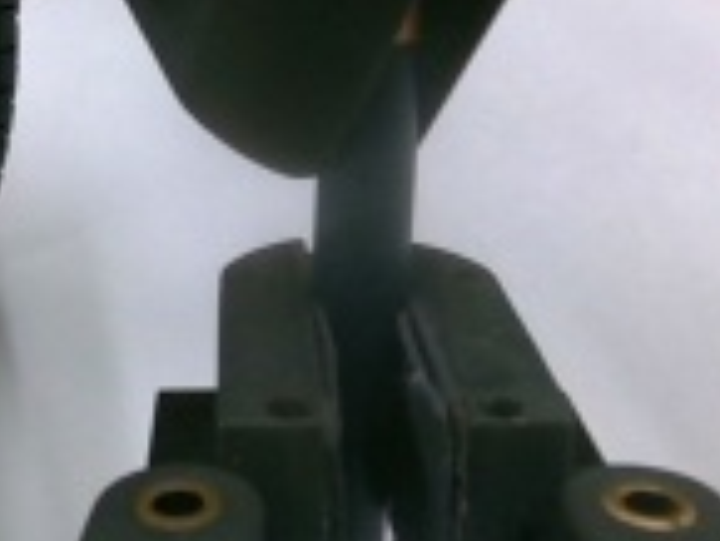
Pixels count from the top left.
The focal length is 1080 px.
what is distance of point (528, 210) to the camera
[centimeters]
33.7 centimeters
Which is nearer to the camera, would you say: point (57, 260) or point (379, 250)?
point (379, 250)
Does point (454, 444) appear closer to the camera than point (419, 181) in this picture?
yes
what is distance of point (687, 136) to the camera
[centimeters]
36.2 centimeters
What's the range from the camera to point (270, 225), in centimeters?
34.1 centimeters
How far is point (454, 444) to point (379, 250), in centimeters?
1.9 centimeters
